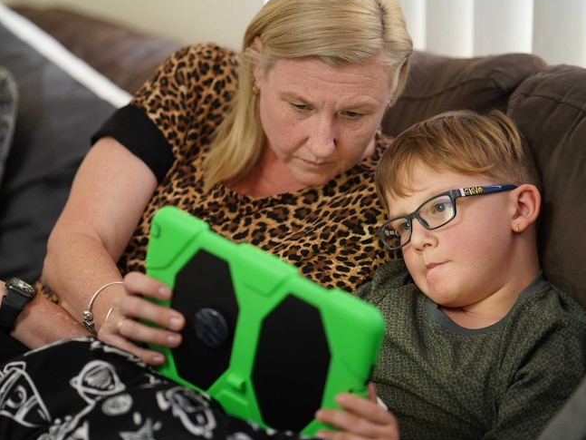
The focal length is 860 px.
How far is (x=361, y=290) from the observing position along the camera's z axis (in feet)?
4.62

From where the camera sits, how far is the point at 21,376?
3.48 ft

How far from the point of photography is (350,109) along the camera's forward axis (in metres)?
1.44

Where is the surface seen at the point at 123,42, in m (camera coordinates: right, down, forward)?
(-0.49, -0.51, 2.48)

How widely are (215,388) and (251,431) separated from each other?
0.36ft

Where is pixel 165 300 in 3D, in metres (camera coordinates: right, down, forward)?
(-0.15, 0.10, 1.04)

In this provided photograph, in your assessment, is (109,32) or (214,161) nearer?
(214,161)

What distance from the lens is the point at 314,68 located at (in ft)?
4.63

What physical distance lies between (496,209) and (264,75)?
492 mm

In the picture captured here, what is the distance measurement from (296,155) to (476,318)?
440 millimetres

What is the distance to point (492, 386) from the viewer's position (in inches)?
45.6

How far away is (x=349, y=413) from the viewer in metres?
0.92

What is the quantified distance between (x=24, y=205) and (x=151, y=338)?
1150 mm

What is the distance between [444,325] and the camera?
4.17ft

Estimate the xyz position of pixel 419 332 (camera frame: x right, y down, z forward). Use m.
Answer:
(0.19, 0.17, 1.28)

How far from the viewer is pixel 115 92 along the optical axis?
2182mm

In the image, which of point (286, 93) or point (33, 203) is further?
point (33, 203)

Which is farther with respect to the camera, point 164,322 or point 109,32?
point 109,32

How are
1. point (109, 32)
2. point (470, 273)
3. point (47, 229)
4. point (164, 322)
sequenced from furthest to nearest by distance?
point (109, 32) → point (47, 229) → point (470, 273) → point (164, 322)

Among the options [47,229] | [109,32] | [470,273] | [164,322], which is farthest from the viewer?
[109,32]

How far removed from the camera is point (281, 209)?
5.11ft

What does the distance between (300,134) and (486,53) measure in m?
0.76

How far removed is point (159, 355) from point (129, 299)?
0.08 meters
